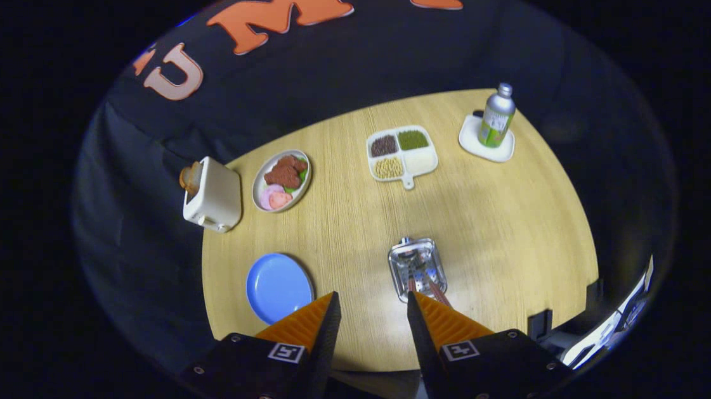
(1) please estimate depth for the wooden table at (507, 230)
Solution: The z-distance from the camera to the wooden table at (507, 230) is 0.319 metres.
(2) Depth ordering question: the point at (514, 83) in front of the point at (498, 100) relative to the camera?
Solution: No.
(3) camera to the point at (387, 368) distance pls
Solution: The camera sees the point at (387, 368) at a depth of 0.275 metres.
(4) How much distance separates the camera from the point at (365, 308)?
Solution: The depth of the point at (365, 308) is 0.354 metres.
